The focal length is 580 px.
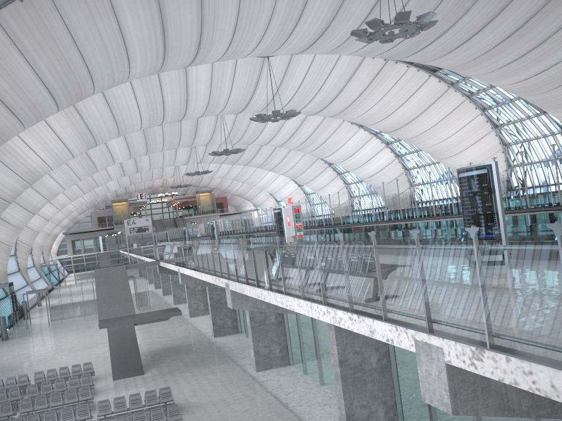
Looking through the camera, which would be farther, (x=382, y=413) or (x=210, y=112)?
(x=210, y=112)

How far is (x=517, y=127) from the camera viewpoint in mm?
52248

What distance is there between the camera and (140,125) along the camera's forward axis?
164 feet

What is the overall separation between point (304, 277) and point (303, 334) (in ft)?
49.0

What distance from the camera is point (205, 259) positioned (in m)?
18.1

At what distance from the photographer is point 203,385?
24.2m

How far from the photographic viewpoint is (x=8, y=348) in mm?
40592

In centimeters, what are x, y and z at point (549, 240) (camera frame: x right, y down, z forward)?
(191, 21, 418)

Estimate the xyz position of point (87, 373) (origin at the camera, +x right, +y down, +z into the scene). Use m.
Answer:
(-8.31, 7.05, 25.13)

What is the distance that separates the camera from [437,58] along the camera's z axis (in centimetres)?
3985

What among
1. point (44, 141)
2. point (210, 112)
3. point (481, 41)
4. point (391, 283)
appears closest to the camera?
point (391, 283)

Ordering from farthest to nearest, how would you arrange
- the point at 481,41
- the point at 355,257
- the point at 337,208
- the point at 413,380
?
the point at 481,41, the point at 337,208, the point at 413,380, the point at 355,257

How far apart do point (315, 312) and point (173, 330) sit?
31564mm

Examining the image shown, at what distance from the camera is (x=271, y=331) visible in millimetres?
25787

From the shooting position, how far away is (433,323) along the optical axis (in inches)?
228

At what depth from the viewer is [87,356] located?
33.7m

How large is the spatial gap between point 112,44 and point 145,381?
52.6 feet

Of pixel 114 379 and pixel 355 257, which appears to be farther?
pixel 114 379

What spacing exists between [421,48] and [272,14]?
11782mm

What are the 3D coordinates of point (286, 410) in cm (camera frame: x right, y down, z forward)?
(20, 670, 1950)

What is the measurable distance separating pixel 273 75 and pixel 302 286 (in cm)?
4044

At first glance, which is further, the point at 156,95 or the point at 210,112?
the point at 210,112

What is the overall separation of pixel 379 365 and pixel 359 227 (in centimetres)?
429
